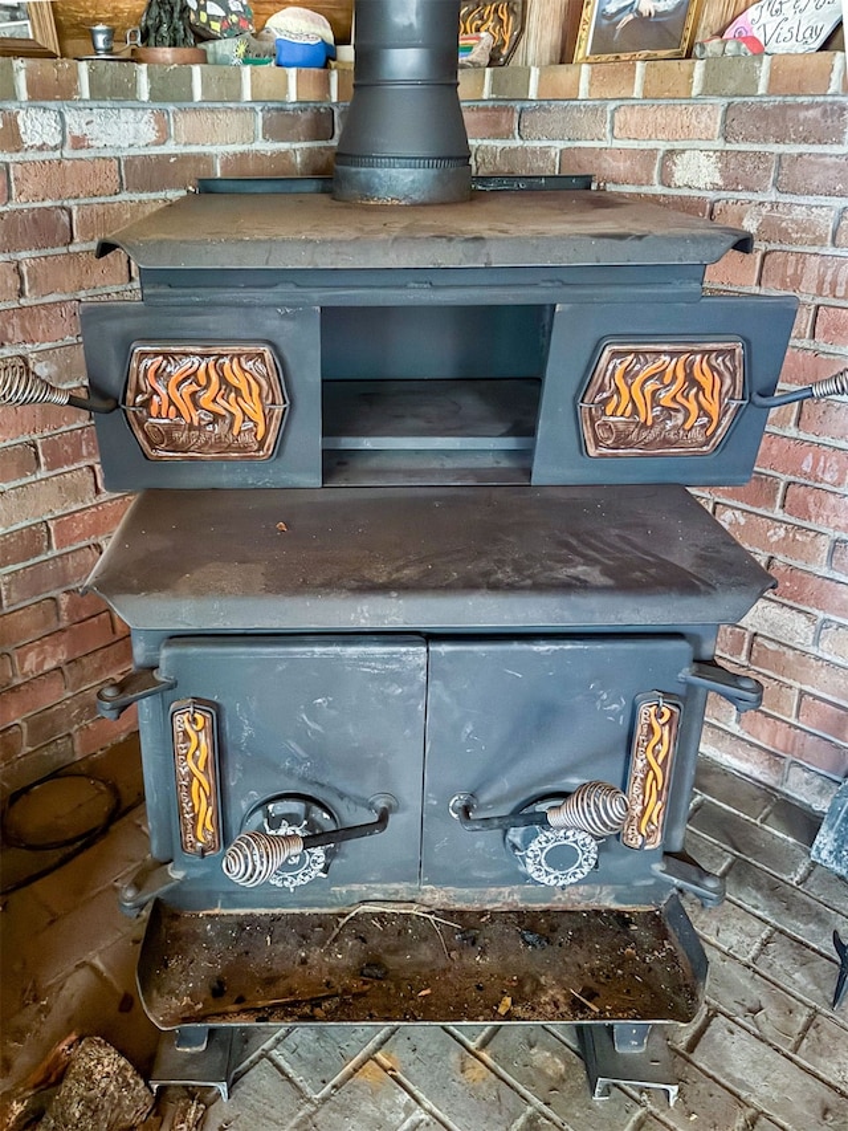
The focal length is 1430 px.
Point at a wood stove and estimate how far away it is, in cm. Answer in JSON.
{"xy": [422, 603], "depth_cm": 152.4}
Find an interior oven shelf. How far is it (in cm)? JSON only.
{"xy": [428, 431], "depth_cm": 180.9}
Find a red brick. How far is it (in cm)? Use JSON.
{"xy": [778, 220], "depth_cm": 199.2}
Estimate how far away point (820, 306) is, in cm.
199.0
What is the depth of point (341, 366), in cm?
197.3
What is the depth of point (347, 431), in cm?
179.6
